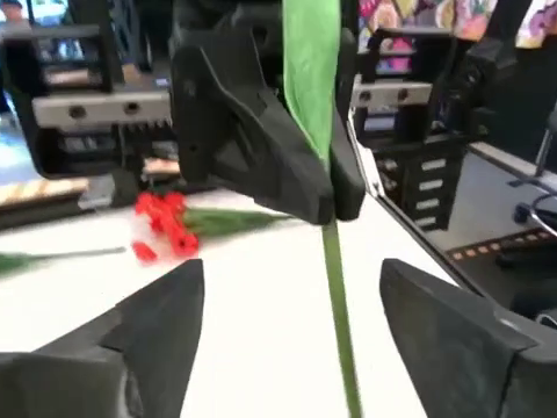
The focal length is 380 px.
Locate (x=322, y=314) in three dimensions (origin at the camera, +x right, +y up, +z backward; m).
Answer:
(0.043, -0.106, -0.380)

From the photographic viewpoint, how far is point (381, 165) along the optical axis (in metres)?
0.690

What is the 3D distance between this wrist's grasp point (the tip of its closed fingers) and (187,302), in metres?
0.034

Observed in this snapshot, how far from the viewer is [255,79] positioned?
0.128m

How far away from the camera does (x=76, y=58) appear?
13.3cm

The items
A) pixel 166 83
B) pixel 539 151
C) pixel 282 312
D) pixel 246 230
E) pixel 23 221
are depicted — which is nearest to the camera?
pixel 166 83

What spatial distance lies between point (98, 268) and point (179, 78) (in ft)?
1.322

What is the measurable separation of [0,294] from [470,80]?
0.774m

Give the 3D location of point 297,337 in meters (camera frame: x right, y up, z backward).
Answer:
(0.018, -0.122, -0.357)

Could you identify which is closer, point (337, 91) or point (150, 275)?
point (337, 91)

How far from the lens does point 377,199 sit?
1.843ft

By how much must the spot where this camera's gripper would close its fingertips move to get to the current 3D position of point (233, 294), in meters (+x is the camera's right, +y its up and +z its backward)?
(-0.054, -0.074, -0.301)

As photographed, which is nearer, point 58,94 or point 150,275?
point 58,94

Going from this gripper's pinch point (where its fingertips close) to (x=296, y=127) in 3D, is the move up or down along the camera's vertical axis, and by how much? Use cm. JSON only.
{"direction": "up", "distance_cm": 4.4}

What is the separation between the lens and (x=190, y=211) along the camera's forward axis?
50.9cm

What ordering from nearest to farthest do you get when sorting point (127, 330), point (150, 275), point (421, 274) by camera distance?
point (127, 330) < point (421, 274) < point (150, 275)

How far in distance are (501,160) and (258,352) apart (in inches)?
95.92

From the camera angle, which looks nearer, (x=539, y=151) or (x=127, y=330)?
(x=127, y=330)

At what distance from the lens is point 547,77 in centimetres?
202.6

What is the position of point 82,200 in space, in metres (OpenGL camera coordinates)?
(-0.315, 0.014, -0.586)

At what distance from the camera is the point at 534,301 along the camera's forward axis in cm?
63.6

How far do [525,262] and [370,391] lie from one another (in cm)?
157.9

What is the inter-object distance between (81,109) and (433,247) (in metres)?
0.417

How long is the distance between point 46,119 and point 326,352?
294mm

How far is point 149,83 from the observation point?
0.474 ft

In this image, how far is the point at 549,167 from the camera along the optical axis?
213.6cm

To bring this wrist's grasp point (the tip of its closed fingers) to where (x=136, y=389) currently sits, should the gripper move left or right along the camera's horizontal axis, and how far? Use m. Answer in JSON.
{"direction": "left", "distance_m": 0.028}
